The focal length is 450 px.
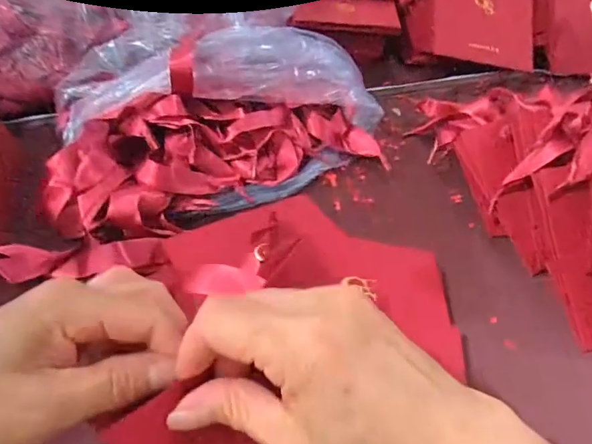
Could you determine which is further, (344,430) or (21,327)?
(21,327)

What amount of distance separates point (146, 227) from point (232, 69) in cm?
17.8

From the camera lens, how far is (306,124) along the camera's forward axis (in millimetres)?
468

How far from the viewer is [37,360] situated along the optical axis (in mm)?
176

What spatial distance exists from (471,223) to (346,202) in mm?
116

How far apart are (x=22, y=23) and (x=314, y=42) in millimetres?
324

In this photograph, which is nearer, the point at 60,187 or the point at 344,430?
the point at 344,430

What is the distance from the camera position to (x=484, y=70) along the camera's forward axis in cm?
60.0

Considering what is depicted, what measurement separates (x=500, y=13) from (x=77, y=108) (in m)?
0.549

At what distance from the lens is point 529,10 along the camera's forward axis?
2.032 feet

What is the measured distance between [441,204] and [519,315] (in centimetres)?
12.4

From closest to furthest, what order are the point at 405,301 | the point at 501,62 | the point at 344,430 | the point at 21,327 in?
the point at 344,430 → the point at 21,327 → the point at 405,301 → the point at 501,62

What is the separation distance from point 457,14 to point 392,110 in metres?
0.189

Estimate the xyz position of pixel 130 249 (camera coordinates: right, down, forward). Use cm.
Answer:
(-12.5, 2.1, 33.8)

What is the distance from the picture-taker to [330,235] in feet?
1.194

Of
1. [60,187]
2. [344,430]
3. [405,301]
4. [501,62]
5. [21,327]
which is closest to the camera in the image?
[344,430]

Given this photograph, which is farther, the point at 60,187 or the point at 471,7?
the point at 471,7

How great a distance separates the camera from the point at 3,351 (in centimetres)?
16.7

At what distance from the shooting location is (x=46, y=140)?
0.531 meters

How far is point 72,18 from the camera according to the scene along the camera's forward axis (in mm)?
544

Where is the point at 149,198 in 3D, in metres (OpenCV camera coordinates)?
(-0.122, -0.020, 0.372)

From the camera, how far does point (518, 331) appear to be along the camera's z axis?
1.118 ft

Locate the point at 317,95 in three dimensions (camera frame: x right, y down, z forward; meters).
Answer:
(0.021, -0.126, 0.447)
